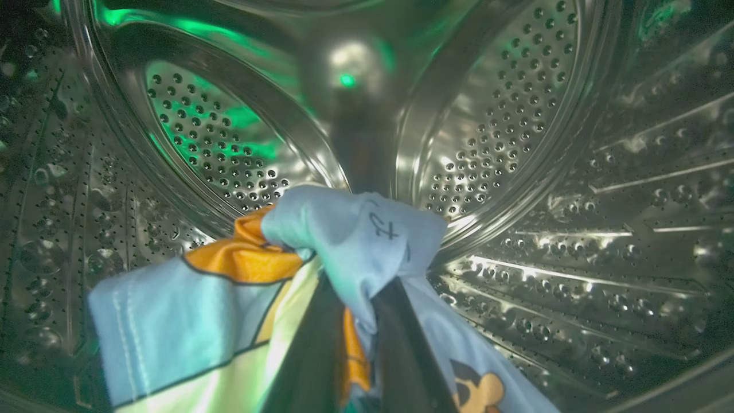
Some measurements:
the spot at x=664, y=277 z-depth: 18.2 cm
